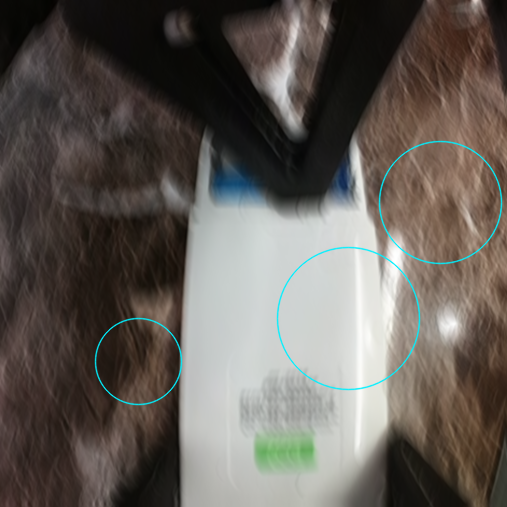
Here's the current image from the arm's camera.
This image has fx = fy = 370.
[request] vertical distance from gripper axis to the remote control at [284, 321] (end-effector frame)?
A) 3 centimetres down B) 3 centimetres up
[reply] B
